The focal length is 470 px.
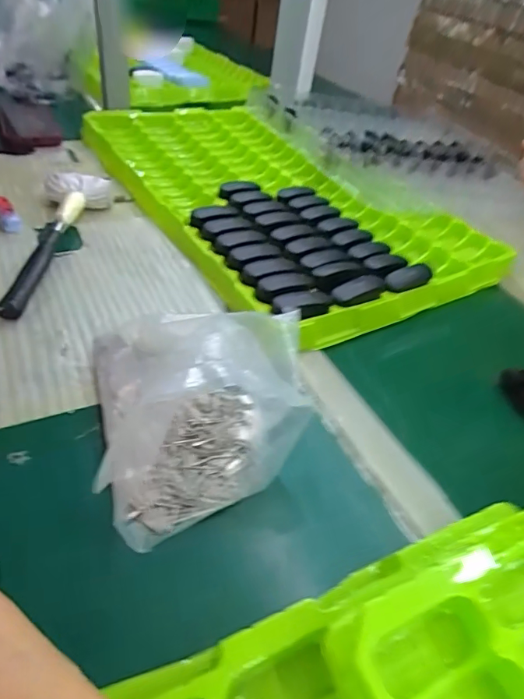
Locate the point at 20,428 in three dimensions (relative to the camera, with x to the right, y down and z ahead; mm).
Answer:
(-182, 60, 349)

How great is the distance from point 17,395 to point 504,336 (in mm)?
460

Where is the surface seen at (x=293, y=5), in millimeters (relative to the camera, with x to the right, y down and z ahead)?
(59, -636, 866)

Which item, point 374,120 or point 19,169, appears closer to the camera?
point 19,169

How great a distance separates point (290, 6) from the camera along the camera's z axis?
2.860 ft

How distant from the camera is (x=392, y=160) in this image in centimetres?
72.5

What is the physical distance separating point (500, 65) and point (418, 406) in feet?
3.534

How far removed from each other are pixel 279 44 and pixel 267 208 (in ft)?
1.862

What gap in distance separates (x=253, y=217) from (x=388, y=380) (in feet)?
0.845

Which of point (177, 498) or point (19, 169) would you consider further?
point (19, 169)

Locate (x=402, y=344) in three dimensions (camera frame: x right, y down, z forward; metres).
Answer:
(0.149, -0.006, 0.494)

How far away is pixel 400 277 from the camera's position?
51.8cm

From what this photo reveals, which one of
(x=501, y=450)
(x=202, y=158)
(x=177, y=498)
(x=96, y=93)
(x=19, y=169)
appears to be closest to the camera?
(x=177, y=498)

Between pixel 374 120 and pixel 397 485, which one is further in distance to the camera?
pixel 374 120

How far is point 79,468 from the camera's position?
0.334 meters

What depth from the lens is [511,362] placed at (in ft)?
1.531

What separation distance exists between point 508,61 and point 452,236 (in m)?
0.722

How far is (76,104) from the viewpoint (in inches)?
34.11

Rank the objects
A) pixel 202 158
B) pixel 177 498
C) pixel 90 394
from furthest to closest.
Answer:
pixel 202 158
pixel 90 394
pixel 177 498

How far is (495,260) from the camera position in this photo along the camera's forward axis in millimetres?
596

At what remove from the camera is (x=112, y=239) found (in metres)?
0.546

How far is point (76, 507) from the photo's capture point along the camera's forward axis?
318mm

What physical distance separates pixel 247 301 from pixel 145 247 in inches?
6.15
